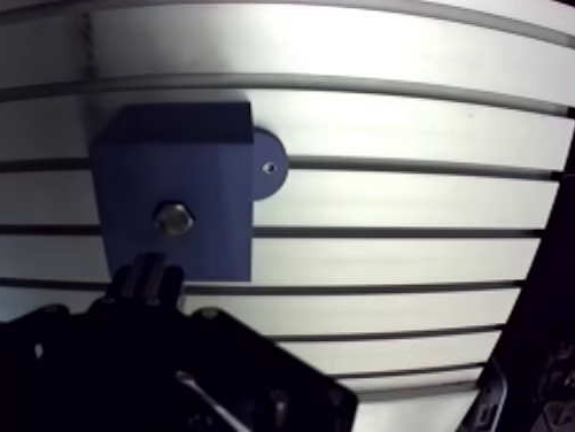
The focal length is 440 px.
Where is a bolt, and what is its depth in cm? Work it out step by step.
Position in the image: (173, 217)
Endpoints: (154, 219), (193, 219)
Size in pixels = 193 - 154 = 39 px
Real size ≈ 1.8 cm
Depth = focal length · real size / size in pixels = 440 · 1.8 / 39 = 20.3 cm
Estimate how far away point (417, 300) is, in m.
0.321
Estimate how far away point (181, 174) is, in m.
0.195
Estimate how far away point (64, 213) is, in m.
0.287
